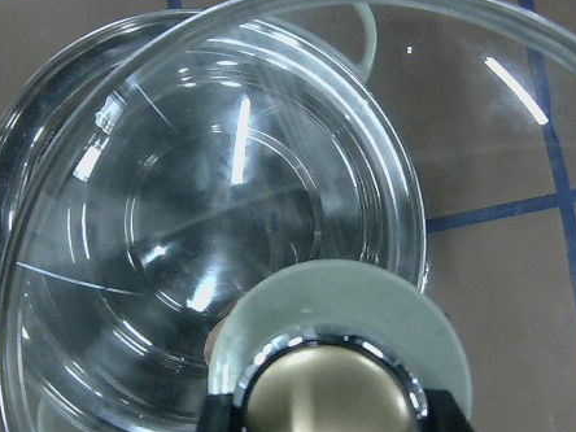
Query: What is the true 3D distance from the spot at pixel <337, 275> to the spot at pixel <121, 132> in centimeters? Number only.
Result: 13.5
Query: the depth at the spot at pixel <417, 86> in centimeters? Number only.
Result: 42.7
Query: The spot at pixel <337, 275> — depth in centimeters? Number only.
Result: 17.3
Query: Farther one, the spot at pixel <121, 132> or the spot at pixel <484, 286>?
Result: spot at pixel <484, 286>
